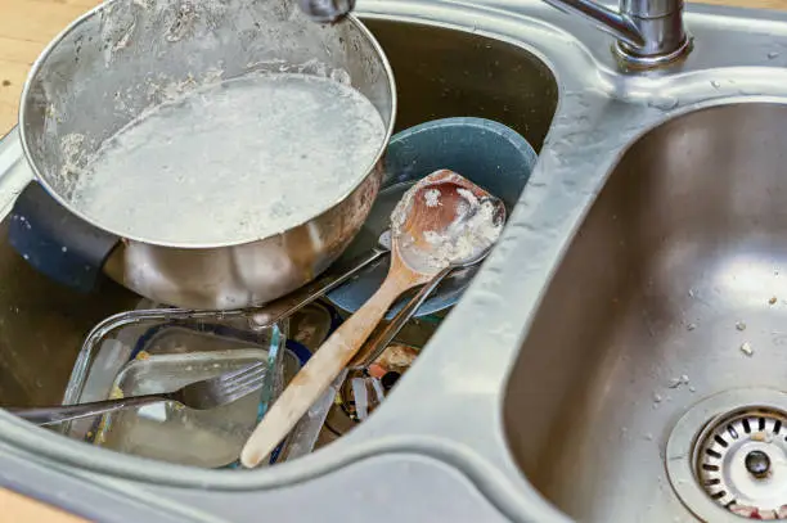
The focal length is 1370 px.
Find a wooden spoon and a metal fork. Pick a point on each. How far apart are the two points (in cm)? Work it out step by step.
Wooden spoon: at (416, 260), depth ≈ 88.3 cm
Metal fork: at (183, 395), depth ≈ 86.0 cm
Difference across the image ≈ 16.9 cm
Depth difference = 88.3 - 86.0 = 2.3 cm
Total distance = √(difference across the image² + depth difference²) = √(16.9² + 2.3²) = 17.1 cm
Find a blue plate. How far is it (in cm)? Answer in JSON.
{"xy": [423, 158], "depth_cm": 96.5}
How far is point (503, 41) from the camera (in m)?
0.931
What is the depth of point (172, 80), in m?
0.935
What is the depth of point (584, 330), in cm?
87.2
